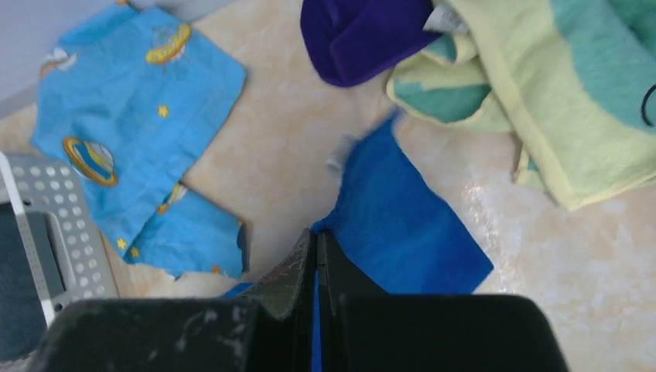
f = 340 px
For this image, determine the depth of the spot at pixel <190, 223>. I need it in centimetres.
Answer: around 33.7 cm
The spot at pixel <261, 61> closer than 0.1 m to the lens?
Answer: no
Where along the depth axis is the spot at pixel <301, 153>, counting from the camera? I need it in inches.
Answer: around 12.7 in
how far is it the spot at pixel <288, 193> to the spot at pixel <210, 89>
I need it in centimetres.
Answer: around 12.9 cm
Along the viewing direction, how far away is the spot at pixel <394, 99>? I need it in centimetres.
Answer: around 28.9 cm
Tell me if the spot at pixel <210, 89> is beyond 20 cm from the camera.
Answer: yes
